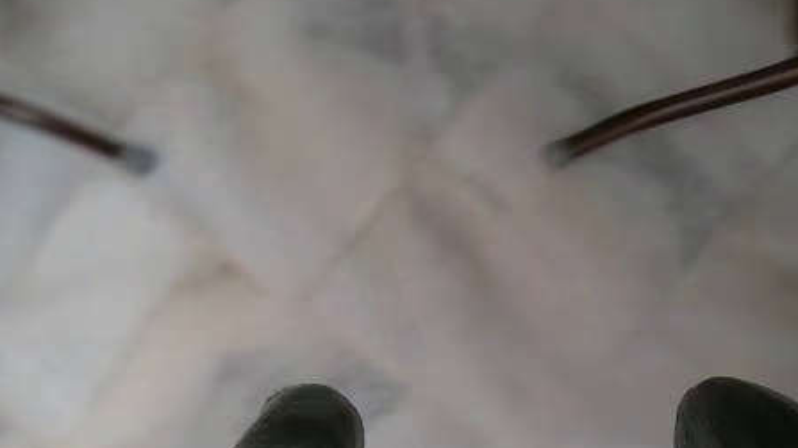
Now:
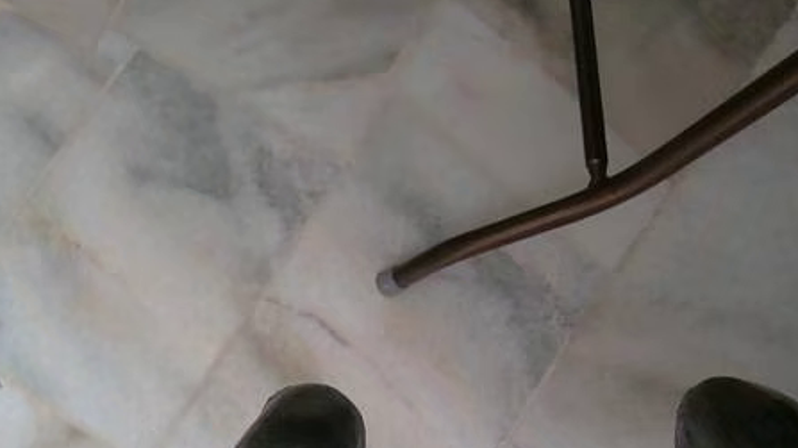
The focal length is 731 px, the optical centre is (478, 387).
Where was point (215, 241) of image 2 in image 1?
[382, 101]
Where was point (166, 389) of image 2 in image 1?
[321, 236]
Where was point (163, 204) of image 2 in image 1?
[334, 60]
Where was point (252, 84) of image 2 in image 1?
out of view
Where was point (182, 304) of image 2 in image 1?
[345, 156]
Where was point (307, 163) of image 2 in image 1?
[481, 37]
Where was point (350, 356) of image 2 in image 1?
[506, 223]
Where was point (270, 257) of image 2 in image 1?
[436, 122]
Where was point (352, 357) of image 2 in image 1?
[508, 225]
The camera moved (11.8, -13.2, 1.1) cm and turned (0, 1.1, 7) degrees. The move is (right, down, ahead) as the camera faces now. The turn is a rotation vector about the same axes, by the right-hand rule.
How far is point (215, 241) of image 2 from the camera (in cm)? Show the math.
Match in image 1: (382, 101)
Lens distortion: small
Without the rotation = (382, 101) rotated by (0, -1.1, -7) degrees = (333, 115)
Disparity in y = 115 − 241 = -126 px
Pixels from centre = 115 − 387 = -272 px
Depth = (focal length × move down − pixels from centre × move ahead) ÷ disparity = (731 × (-13.2) − (-272) × 1.1) ÷ (-126) = (-9649.2 − (-299.2)) ÷ (-126) = -9350 ÷ (-126) = 74.2 cm
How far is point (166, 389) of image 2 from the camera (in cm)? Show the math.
Match in image 1: (321, 236)
Lens distortion: small
Without the rotation = (321, 236) rotated by (0, -1.1, -7) degrees = (289, 257)
Disparity in y = 257 − 389 = -132 px
Pixels from centre = 257 − 387 = -130 px
Depth = (focal length × move down − pixels from centre × move ahead) ÷ disparity = (731 × (-13.2) − (-130) × 1.1) ÷ (-132) = (-9649.2 − (-143)) ÷ (-132) = -9506.2 ÷ (-132) = 72.0 cm
